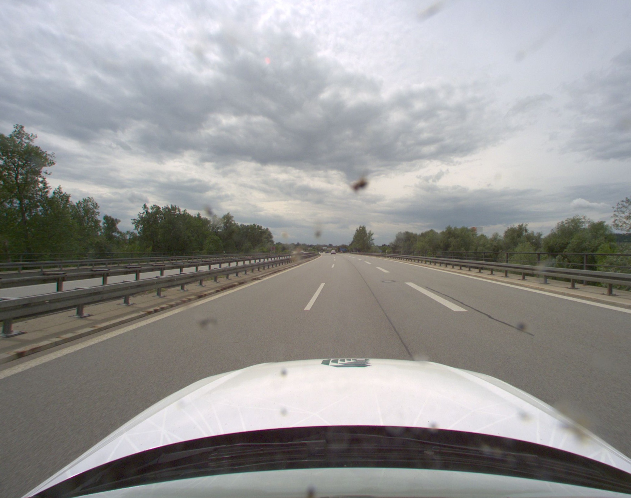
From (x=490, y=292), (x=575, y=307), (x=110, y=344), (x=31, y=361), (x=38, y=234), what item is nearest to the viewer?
(x=31, y=361)

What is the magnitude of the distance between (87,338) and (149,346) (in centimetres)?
163

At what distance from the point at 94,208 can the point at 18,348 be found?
74432 millimetres

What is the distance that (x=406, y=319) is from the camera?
6.19 meters

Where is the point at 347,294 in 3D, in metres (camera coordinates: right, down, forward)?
(1.13, 1.53, 9.99)

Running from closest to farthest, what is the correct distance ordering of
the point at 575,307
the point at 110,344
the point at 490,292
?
the point at 110,344, the point at 575,307, the point at 490,292

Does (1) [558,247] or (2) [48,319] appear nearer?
(2) [48,319]

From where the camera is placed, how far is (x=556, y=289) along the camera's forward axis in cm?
869

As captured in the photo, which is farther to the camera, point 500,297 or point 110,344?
point 500,297

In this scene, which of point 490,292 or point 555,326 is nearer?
point 555,326

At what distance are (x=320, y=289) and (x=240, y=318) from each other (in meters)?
5.12

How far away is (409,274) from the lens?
1654 centimetres

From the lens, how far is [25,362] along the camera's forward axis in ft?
15.4

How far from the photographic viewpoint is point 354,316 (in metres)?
6.72

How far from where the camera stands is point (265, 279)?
16359mm

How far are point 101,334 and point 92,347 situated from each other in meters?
0.93

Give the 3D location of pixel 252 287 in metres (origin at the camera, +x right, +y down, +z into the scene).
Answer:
(-2.65, 1.63, 12.99)

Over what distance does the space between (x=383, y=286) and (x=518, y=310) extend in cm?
572

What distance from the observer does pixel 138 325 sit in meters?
6.79

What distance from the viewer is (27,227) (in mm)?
44698

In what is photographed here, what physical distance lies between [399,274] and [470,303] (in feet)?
30.3

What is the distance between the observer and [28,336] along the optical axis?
5.56 metres

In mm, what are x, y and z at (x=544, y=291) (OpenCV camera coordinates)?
(7311, 1343, 8706)
